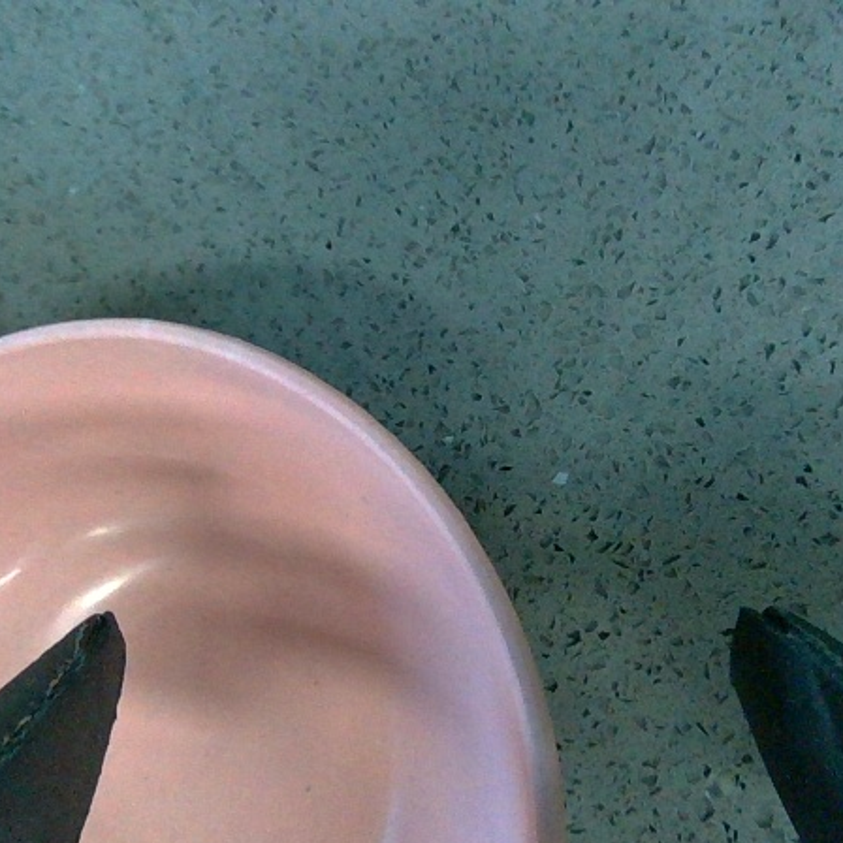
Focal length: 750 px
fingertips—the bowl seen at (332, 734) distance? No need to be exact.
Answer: 5 centimeters
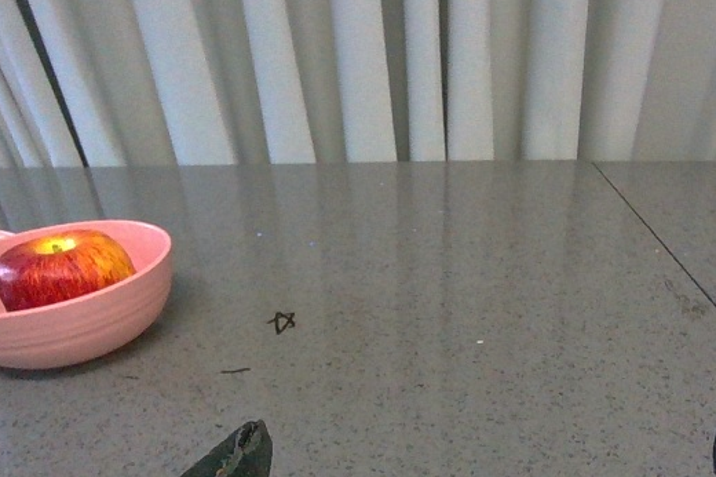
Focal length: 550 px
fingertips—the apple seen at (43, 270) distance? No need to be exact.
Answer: 34 centimeters
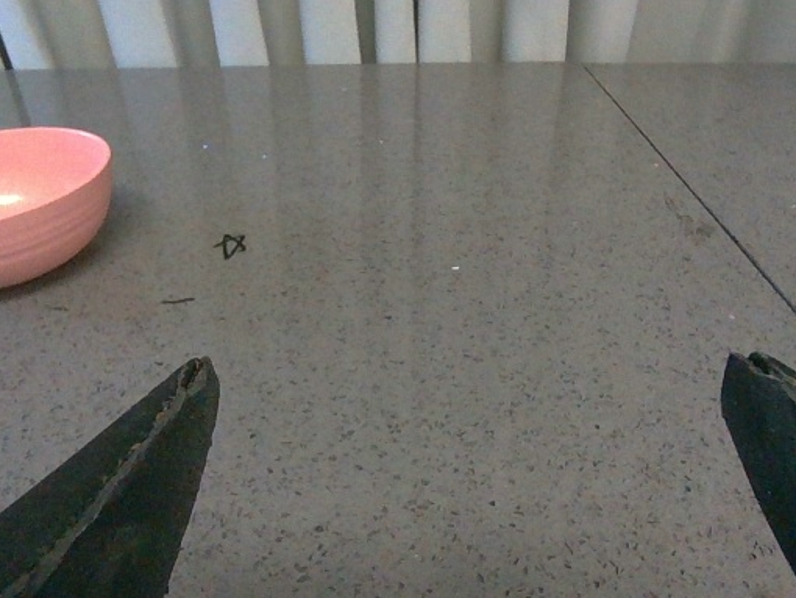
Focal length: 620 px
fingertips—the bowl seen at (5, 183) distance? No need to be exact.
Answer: 40 centimeters
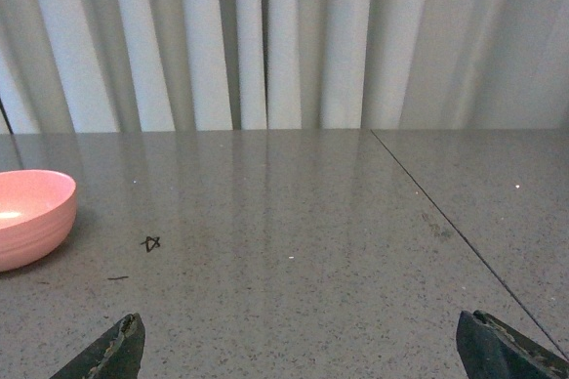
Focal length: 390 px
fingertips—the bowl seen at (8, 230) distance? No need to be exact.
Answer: 28 centimeters
